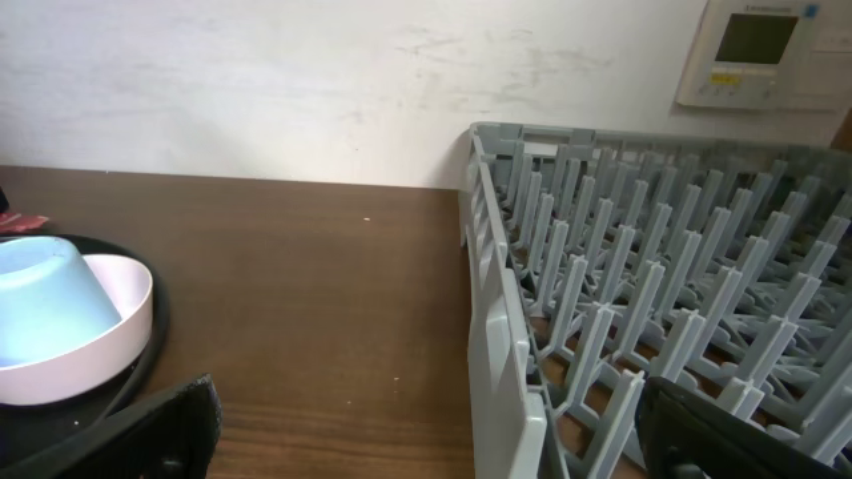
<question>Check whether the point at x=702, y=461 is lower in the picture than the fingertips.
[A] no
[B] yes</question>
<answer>[B] yes</answer>
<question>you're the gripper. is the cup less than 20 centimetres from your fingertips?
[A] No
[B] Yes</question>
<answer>[A] No</answer>
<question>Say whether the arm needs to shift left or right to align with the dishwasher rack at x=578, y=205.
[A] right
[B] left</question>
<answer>[A] right</answer>
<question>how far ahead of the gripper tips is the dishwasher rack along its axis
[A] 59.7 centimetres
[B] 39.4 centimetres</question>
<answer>[B] 39.4 centimetres</answer>
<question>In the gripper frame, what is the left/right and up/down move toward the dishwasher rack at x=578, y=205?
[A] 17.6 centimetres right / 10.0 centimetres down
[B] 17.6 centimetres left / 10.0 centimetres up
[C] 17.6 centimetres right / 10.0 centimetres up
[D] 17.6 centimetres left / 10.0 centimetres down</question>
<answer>[A] 17.6 centimetres right / 10.0 centimetres down</answer>
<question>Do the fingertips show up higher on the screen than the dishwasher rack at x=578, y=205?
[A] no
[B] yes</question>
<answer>[A] no</answer>
